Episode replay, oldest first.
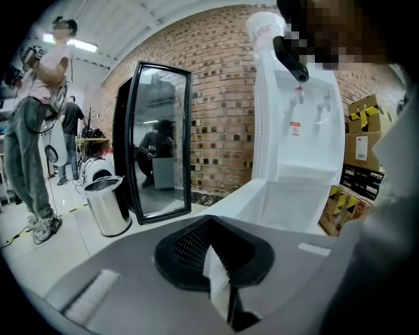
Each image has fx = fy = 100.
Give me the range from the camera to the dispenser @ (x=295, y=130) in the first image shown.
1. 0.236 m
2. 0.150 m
1. 0.236 m
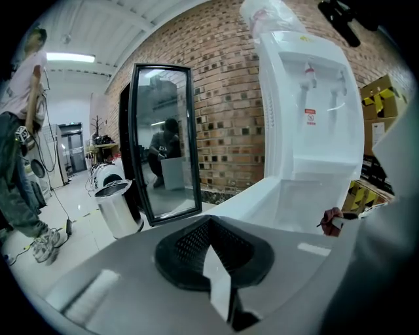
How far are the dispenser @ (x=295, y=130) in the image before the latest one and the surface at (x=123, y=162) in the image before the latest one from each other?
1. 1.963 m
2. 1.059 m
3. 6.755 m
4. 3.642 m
2. 1.059 m
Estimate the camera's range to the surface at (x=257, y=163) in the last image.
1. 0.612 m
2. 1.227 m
1. 0.612 m
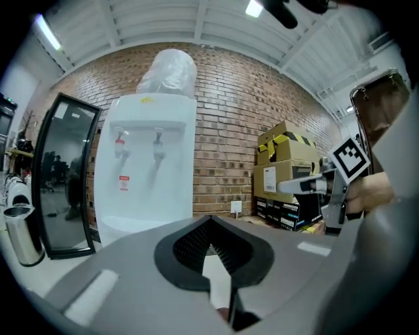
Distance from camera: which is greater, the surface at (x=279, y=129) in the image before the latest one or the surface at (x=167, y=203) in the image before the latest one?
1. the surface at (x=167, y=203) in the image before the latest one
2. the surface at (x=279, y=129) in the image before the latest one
1. the surface at (x=167, y=203) in the image before the latest one
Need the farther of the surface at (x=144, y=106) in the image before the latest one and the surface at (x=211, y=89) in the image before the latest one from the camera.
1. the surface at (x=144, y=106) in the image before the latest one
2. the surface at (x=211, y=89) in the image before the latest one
2. the surface at (x=211, y=89) in the image before the latest one
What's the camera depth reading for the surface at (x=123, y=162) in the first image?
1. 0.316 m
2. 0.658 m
2. 0.658 m
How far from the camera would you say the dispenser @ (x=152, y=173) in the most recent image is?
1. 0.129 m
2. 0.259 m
2. 0.259 m
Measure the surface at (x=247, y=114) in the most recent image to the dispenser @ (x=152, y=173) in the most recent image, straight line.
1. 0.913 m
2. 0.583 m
1. 0.913 m
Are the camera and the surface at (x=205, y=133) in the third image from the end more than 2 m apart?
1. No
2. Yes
1. No
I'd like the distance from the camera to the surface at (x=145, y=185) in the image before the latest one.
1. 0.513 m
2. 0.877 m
1. 0.513 m
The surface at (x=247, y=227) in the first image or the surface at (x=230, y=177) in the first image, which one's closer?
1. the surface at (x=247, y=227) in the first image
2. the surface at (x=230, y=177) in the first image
1. the surface at (x=247, y=227) in the first image
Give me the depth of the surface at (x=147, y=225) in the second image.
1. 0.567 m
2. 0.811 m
1. 0.567 m
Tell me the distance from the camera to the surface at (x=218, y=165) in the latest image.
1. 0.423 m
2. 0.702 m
2. 0.702 m
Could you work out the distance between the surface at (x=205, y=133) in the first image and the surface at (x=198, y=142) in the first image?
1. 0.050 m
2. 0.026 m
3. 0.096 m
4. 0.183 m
3. 0.096 m
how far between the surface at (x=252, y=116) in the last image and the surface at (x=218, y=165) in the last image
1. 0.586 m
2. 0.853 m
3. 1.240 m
1. 0.586 m
